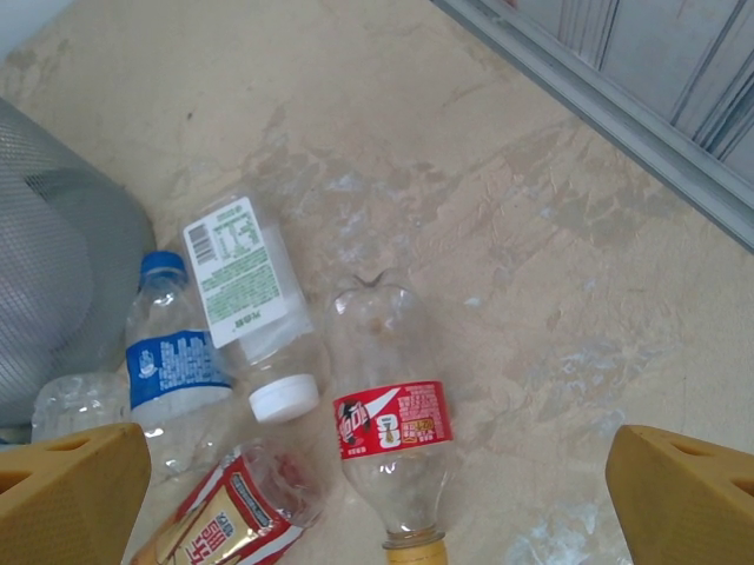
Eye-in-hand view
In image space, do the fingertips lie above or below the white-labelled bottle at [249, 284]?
below
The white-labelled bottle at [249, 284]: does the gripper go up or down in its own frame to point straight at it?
down
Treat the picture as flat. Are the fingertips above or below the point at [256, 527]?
above
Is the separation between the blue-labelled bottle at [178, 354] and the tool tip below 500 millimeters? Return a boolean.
true
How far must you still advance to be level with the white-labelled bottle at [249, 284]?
about 19.2 centimeters
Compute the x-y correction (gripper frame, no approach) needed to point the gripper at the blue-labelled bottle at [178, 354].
12.7 centimeters left, then 10.2 centimeters down
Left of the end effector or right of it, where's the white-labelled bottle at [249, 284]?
left
